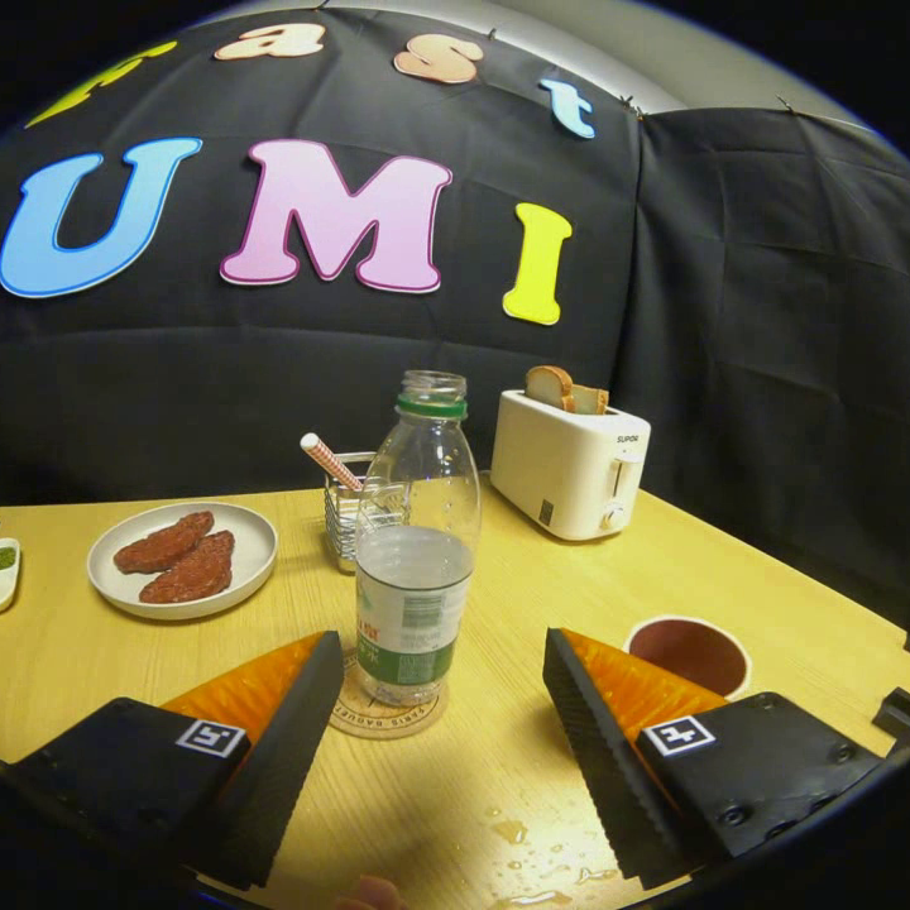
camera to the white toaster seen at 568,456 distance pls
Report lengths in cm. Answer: ~45.4cm.
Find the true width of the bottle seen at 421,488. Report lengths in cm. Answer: ~5.4cm.
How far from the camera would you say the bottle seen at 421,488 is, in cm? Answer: ~16.9cm.
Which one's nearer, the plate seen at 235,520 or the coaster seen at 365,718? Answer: The coaster.
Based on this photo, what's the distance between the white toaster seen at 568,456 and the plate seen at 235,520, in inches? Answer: ~15.0in.
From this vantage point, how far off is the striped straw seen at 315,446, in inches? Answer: ~11.6in.
